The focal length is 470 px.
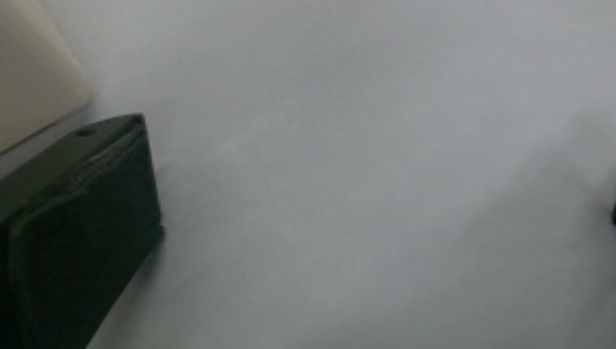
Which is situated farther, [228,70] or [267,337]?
[228,70]

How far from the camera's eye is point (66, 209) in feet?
0.21

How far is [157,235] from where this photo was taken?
9.4 cm

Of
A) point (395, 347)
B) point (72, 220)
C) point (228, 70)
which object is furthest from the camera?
point (228, 70)

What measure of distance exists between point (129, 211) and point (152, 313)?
0.079 ft

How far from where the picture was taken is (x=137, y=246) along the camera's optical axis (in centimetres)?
8.1

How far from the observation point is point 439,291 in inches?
3.55

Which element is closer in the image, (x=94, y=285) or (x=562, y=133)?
(x=94, y=285)

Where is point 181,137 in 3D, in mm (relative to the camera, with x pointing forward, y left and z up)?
(105, 27, 8)

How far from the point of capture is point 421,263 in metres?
0.09

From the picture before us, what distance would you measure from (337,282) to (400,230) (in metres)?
0.02

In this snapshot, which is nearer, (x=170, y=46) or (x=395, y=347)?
(x=395, y=347)

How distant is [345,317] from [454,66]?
0.06 metres

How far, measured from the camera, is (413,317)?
0.09m

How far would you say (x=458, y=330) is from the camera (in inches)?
3.45

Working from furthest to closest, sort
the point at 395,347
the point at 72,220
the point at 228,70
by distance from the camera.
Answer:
the point at 228,70 → the point at 395,347 → the point at 72,220

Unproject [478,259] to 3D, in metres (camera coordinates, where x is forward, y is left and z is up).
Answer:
(0.092, -0.034, -0.017)

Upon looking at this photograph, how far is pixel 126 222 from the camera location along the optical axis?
0.08 m

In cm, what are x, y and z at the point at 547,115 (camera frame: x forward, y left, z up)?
(10.3, -5.5, 1.3)

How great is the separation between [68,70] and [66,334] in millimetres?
56

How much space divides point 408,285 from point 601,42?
7.9cm

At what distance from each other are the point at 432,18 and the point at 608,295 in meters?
0.07

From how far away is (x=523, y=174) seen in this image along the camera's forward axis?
0.10 metres
